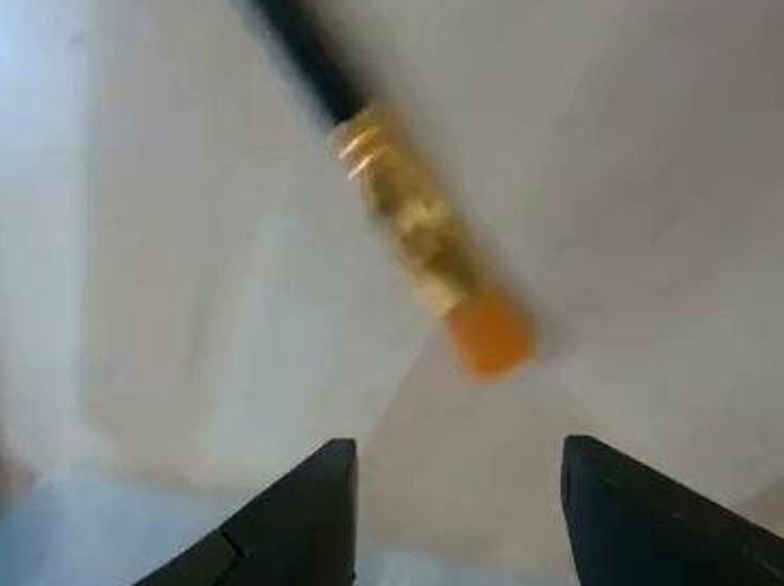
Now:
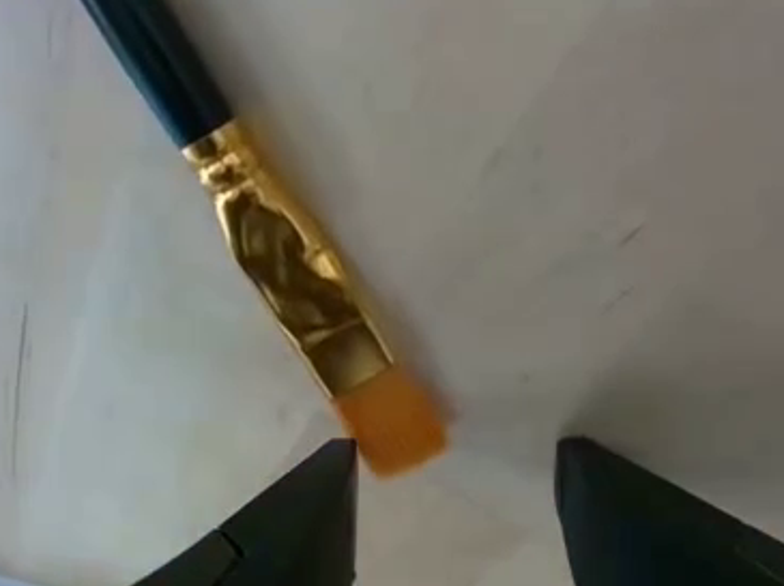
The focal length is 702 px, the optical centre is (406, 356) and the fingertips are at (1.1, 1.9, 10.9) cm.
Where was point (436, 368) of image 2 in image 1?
[522, 283]
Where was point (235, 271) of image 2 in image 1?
[369, 221]
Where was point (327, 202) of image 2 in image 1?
[435, 162]
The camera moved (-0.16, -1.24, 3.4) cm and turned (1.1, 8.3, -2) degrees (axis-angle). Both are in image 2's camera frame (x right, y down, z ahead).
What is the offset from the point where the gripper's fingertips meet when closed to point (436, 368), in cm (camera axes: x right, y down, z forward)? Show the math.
In image 1: (522, 283)
Lens distortion: small
Corrected for the turn = (522, 283) rotated by (-1.1, -8.3, 2) degrees = (421, 300)
Disparity in y = 300 - 368 = -68 px
Pixels from centre = 300 - 356 = -56 px
Depth = (focal length × move down - pixels from centre × move ahead) / disparity = (702 × (-1.24) - (-56) × 3.4) / (-68) = (-870.48 - (-190.4)) / (-68) = -680.08 / (-68) = 10.0 cm
Right of the camera = (x - centre x) × depth / focal length = (436 - 406) × 10.0 / 702 = 0.4 cm
Down from the camera = (y - centre y) × depth / focal length = (368 - 356) × 10.0 / 702 = 0.2 cm
Offset = (right, down, depth) - fingertips = (0.4, 0.2, 10.0) - (1.1, 1.9, 10.9) = (-0.7, -1.7, -0.9) cm
Between the fingers? no
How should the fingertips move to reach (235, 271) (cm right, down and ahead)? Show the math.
In image 1: (369, 221)
Lens distortion: small
Corrected for the turn = (369, 221) rotated by (-1.1, -8.3, 2) degrees = (270, 230)
Disparity in y = 230 - 271 = -41 px
Pixels from centre = 230 - 356 = -126 px
Depth = (focal length × move down - pixels from centre × move ahead) / disparity = (702 × (-1.24) - (-126) × 3.4) / (-41) = (-870.48 - (-428.4)) / (-41) = -442.08 / (-41) = 10.8 cm
Right of the camera = (x - centre x) × depth / focal length = (235 - 406) × 10.8 / 702 = -2.6 cm
Down from the camera = (y - centre y) × depth / focal length = (271 - 356) × 10.8 / 702 = -1.3 cm
Offset = (right, down, depth) - fingertips = (-2.6, -1.3, 10.8) - (1.1, 1.9, 10.9) = (-3.7, -3.2, -0.1) cm
Between the fingers? no
